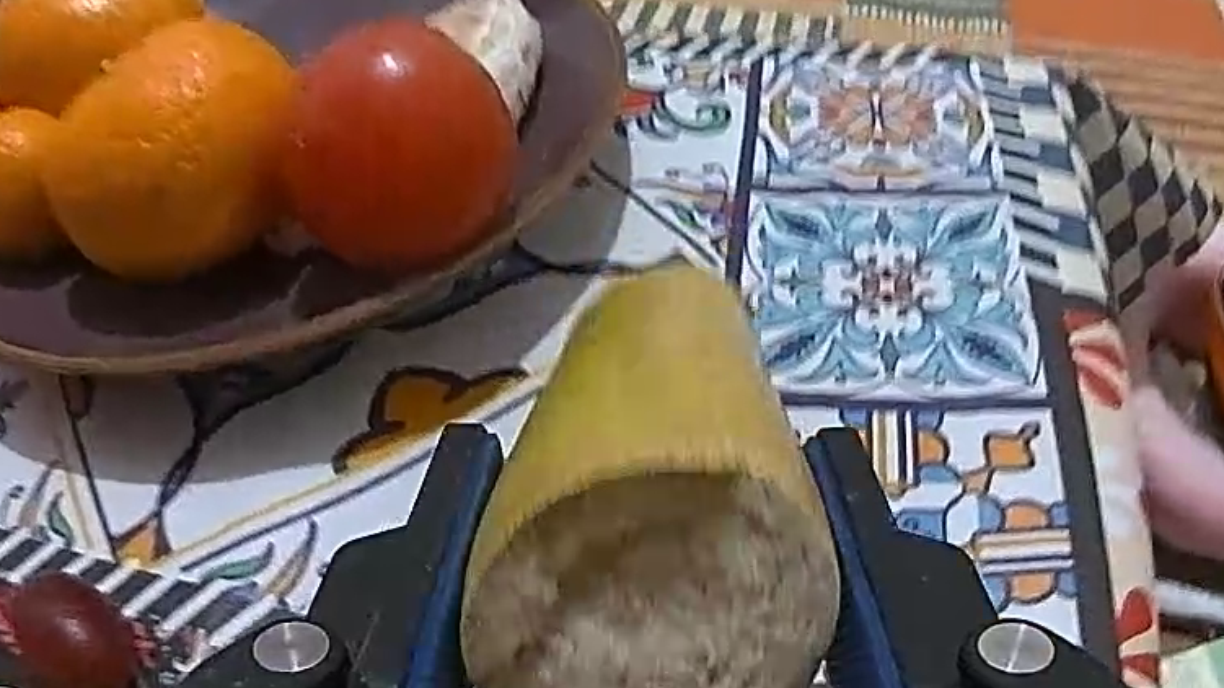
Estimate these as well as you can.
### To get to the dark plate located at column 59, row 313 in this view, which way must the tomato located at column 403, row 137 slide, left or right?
Left

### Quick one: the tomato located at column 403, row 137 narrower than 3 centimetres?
No

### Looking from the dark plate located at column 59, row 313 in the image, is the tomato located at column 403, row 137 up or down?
Up

